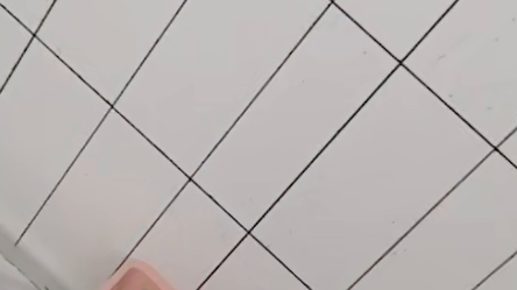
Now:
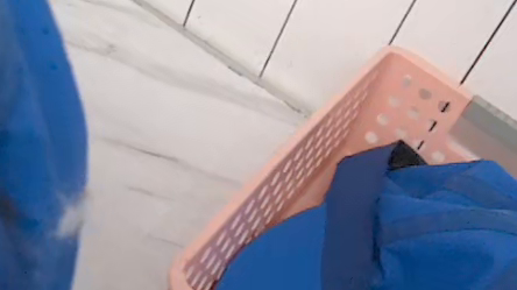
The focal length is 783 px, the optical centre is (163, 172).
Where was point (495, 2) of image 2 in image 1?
[230, 232]
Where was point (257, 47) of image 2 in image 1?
[17, 216]
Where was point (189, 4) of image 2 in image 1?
out of view
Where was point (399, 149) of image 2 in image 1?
out of view
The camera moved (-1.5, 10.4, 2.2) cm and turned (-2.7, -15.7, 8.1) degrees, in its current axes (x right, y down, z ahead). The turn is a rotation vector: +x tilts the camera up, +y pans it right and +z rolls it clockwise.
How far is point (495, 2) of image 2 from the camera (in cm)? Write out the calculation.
Same point in image 1: (230, 232)
Lens distortion: small, but non-square pixels can throw off triangulation
Depth ≈ 53.6 cm
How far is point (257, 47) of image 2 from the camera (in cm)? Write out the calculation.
Same point in image 1: (17, 216)
Lens distortion: small, but non-square pixels can throw off triangulation
Depth ≈ 64.4 cm
